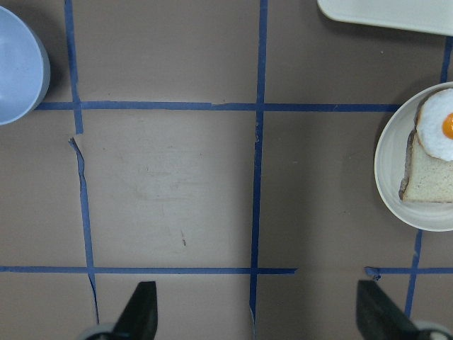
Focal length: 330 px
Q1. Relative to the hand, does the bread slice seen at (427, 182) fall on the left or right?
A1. right

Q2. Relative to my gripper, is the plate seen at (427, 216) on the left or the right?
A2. right

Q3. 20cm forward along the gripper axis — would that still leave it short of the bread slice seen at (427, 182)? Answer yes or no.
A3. yes

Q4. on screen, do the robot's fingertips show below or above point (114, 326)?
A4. above

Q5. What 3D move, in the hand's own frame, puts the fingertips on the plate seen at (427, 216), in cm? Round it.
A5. right: 26cm, down: 4cm and forward: 30cm

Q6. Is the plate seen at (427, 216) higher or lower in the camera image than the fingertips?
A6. higher

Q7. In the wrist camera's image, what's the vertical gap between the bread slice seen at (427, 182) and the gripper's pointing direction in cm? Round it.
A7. up: 1cm

